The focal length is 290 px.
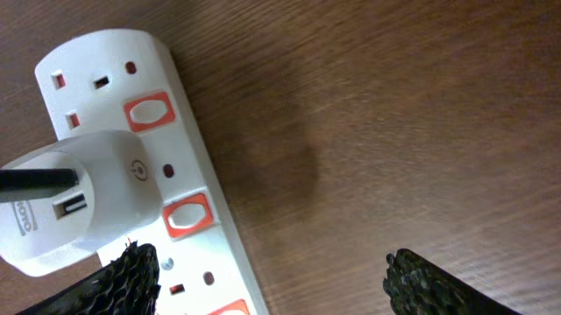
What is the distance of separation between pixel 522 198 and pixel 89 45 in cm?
22.9

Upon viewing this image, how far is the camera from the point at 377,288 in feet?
0.483

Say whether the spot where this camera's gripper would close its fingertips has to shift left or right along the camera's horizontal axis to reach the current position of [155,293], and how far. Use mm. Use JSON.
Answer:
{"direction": "left", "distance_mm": 39}

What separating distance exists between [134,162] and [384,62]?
0.130 m

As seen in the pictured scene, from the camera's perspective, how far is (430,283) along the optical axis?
0.071 m

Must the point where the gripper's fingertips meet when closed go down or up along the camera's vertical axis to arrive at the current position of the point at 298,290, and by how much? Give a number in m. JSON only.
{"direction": "down", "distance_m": 0.037}

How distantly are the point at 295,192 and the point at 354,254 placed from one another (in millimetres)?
45

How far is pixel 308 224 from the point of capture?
15.3 centimetres

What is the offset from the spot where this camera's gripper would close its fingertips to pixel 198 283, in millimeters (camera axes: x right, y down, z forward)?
(-37, 26, 40)

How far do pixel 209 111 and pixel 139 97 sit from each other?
3.6 centimetres

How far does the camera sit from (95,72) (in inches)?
5.67

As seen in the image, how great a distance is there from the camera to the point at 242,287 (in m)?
0.136

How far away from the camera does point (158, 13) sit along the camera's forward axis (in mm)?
169

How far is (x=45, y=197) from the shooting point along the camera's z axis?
103mm

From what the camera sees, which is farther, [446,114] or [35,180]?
[446,114]

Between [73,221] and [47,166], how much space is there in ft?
0.075

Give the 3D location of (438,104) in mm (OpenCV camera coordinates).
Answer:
(82, -26, 144)

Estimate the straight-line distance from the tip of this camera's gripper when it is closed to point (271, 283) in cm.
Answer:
7.0

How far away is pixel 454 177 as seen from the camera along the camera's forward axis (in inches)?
5.60

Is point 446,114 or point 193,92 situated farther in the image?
point 193,92

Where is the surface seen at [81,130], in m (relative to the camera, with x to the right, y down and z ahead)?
(-0.101, -0.013, 0.144)

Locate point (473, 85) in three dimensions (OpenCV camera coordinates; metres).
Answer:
(0.098, -0.036, 0.141)

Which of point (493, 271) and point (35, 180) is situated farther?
point (493, 271)

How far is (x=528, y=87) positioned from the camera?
5.42 inches

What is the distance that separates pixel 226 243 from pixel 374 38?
0.425ft
